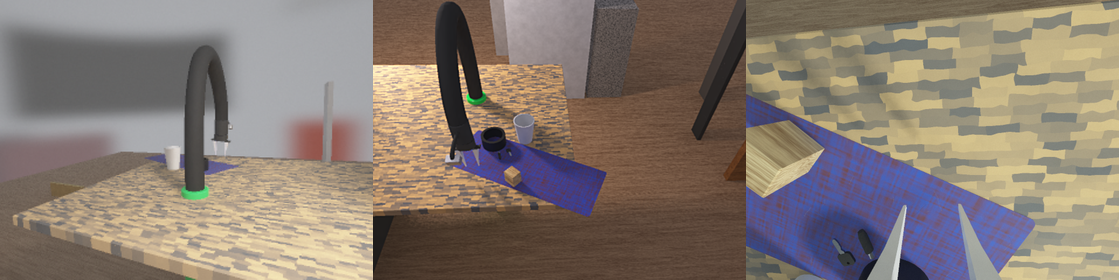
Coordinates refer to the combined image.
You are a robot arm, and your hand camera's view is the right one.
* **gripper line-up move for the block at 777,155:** 12.7 cm to the left and 4.3 cm up
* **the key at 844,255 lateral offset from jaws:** 11.2 cm to the left
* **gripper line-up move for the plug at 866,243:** 7.7 cm to the left and 8.2 cm down
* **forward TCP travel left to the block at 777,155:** 1.3 cm
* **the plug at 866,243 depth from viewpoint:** 20.8 cm
